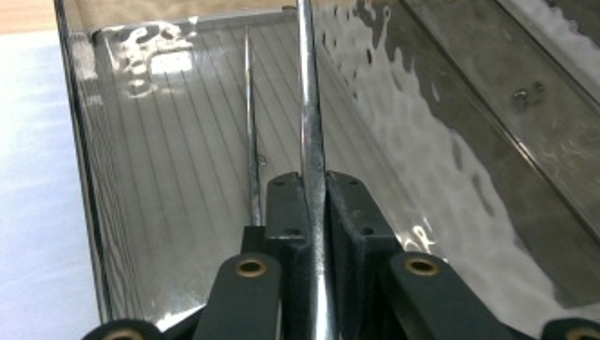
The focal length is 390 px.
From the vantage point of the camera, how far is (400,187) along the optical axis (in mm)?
224

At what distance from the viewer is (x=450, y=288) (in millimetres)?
66

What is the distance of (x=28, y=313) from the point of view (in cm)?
15.5

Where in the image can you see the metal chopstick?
(308, 96)

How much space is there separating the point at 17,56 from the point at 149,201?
0.441 feet

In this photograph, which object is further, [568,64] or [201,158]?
[568,64]

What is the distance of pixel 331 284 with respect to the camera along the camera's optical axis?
0.086 m

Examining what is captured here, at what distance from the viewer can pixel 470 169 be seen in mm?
177

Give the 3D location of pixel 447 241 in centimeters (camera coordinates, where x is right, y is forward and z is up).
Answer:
(7.4, 20.1, -3.6)

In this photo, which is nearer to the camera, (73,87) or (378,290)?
(378,290)

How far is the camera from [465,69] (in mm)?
234

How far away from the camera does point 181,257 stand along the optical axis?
0.179 metres

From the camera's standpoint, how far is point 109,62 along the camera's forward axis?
0.781ft

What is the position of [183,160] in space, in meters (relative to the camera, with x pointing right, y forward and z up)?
(-0.063, 0.209, 0.005)

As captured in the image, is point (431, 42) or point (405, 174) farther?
point (405, 174)

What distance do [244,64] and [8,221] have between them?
0.160m

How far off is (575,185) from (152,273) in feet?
0.653

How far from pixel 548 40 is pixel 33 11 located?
40.8 centimetres
